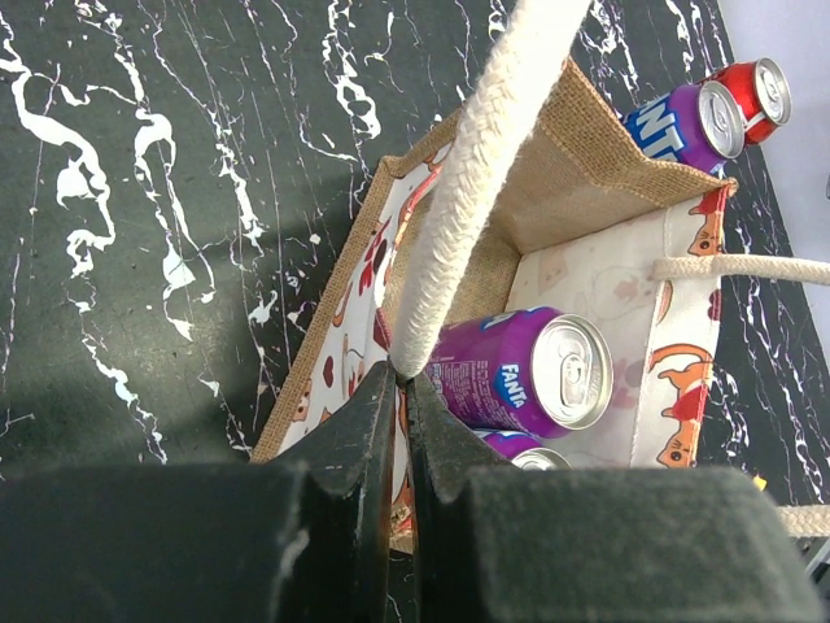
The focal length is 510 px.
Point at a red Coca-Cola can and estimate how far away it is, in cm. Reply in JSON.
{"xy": [759, 87], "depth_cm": 37.3}
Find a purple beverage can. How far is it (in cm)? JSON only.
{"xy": [528, 370], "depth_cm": 22.7}
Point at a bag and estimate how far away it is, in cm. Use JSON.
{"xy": [601, 232], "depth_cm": 31.0}
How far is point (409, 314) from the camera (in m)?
0.108
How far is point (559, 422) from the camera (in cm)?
22.8
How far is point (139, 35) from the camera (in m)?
0.266
